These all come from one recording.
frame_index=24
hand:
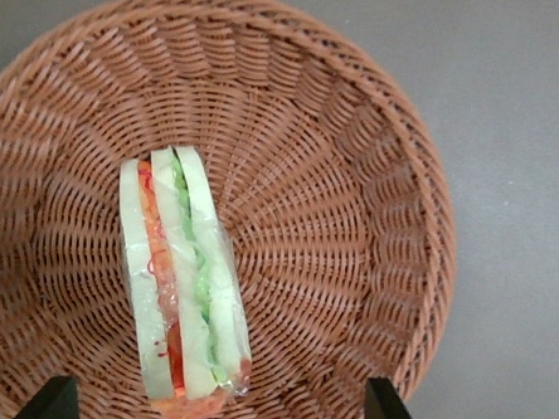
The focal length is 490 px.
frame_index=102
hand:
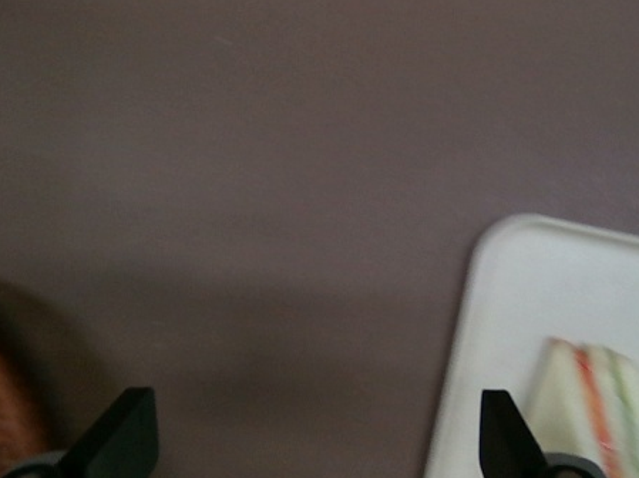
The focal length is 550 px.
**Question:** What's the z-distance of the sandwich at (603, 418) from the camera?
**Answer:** About 12.1in.

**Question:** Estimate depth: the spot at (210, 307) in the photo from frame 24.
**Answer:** Close to 8.9in.

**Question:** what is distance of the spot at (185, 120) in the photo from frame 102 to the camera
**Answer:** Approximately 13.9in.

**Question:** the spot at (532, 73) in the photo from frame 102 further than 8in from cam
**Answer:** yep

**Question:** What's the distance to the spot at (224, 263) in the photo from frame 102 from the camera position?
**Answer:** 13.7in from the camera.

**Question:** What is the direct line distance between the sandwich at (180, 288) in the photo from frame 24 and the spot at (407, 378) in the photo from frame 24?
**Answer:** I'd say 5.6in.

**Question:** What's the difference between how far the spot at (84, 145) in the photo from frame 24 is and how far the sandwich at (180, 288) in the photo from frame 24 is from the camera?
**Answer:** My estimate is 2.9in.

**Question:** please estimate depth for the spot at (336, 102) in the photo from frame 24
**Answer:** 11.3in from the camera.

